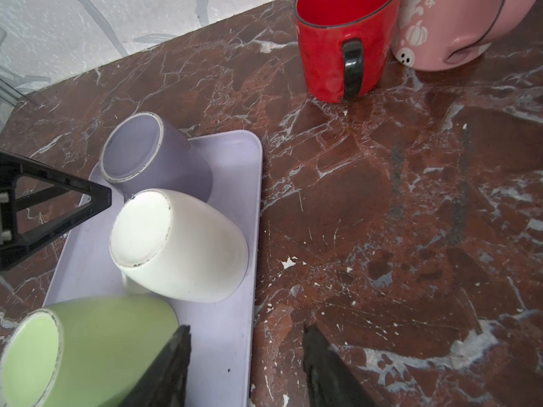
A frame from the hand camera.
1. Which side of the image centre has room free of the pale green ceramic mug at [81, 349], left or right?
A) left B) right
B)
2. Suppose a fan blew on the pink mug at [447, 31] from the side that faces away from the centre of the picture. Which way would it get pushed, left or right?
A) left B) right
A)
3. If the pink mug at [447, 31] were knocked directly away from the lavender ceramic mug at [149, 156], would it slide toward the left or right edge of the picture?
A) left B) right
B)
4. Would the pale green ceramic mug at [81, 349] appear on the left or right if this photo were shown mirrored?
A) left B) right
B)
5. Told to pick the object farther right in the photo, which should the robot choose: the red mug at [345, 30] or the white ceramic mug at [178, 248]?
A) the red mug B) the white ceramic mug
A)
